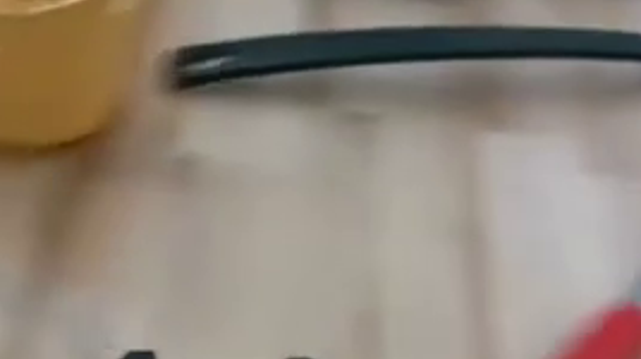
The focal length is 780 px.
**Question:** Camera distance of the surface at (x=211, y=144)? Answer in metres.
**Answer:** about 0.350 m

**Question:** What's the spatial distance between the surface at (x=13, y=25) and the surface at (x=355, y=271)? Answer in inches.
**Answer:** about 6.4 in

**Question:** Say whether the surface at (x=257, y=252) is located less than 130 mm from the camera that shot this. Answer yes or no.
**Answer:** no

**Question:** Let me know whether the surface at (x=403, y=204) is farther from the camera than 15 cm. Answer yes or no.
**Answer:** yes

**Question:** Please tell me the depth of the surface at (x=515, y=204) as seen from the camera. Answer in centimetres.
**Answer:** about 35.0 cm

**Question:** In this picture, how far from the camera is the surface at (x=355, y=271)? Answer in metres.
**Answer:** about 0.311 m

